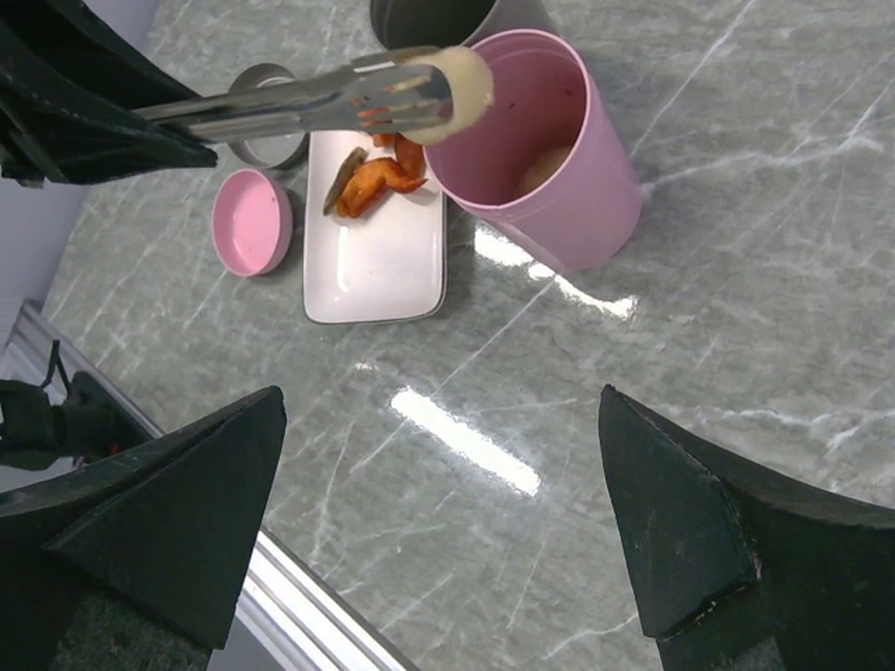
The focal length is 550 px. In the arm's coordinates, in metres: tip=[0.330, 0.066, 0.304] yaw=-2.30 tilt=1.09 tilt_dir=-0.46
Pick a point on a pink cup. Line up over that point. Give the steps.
Pink cup: at (574, 222)
Spot straight below the gripper: (635, 411)
Error right in the picture ≈ -0.015 m
Error up in the picture ≈ 0.116 m
Picture right, in the arm's axes = (cos(yaw), sin(yaw)) = (cos(-2.30), sin(-2.30)) = (-0.666, -0.746)
Picture up, in the arm's axes = (-sin(yaw), cos(yaw)) = (0.746, -0.666)
Move = error right · picture right + error up · picture up = -0.015 · (-0.666, -0.746) + 0.116 · (0.746, -0.666) = (0.097, -0.066) m
Target = tip + move = (0.330, 0.066) + (0.097, -0.066) = (0.427, 0.000) m
Length of the move = √(0.097² + (-0.066)²) = 0.117 m
Already lined up (within 0.02 m)? 0.117 ≥ 0.02, so no
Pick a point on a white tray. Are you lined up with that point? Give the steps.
White tray: at (374, 269)
Spot straight below the gripper: (635, 411)
Error right in the picture ≈ -0.229 m
Error up in the picture ≈ 0.133 m
Picture right, in the arm's axes = (cos(yaw), sin(yaw)) = (cos(-2.30), sin(-2.30)) = (-0.666, -0.746)
Picture up, in the arm's axes = (-sin(yaw), cos(yaw)) = (0.746, -0.666)
Move = error right · picture right + error up · picture up = -0.229 · (-0.666, -0.746) + 0.133 · (0.746, -0.666) = (0.252, 0.082) m
Target = tip + move = (0.330, 0.066) + (0.252, 0.082) = (0.582, 0.148) m
Length of the move = √(0.252² + 0.082²) = 0.265 m
Lined up (within 0.02 m)? 0.265 ≥ 0.02, so no
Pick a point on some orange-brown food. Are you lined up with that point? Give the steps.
Orange-brown food: at (381, 175)
Spot straight below the gripper: (635, 411)
Error right in the picture ≈ -0.210 m
Error up in the picture ≈ 0.215 m
Picture right, in the arm's axes = (cos(yaw), sin(yaw)) = (cos(-2.30), sin(-2.30)) = (-0.666, -0.746)
Picture up, in the arm's axes = (-sin(yaw), cos(yaw)) = (0.746, -0.666)
Move = error right · picture right + error up · picture up = -0.210 · (-0.666, -0.746) + 0.215 · (0.746, -0.666) = (0.300, 0.013) m
Target = tip + move = (0.330, 0.066) + (0.300, 0.013) = (0.630, 0.079) m
Length of the move = √(0.300² + 0.013²) = 0.300 m
Lined up (within 0.02 m)? 0.300 ≥ 0.02, so no
